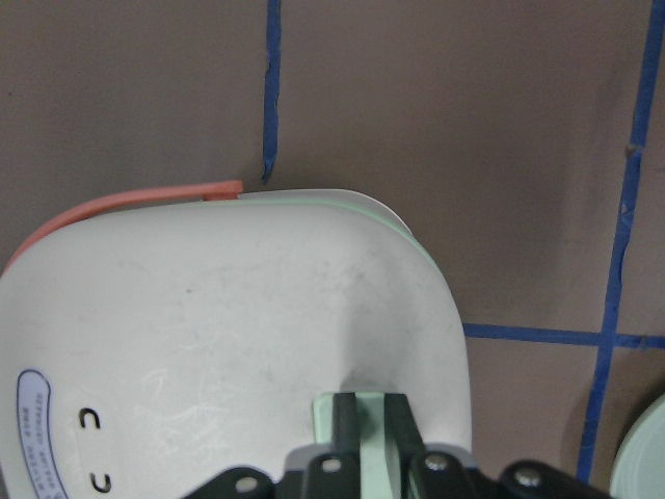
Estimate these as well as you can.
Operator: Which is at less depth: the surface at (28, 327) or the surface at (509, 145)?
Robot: The closer one is the surface at (28, 327).
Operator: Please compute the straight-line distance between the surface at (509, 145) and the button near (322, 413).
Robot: It comes to 0.234 m.
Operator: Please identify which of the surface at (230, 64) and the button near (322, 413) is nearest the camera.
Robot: The button near (322, 413).
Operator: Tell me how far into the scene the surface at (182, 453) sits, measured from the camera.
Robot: Looks like 0.172 m.
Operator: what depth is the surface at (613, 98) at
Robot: The camera is 0.309 m from the surface at (613, 98).
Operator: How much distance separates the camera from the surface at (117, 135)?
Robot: Looks like 0.342 m.
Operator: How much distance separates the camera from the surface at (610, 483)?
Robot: Maybe 0.338 m.
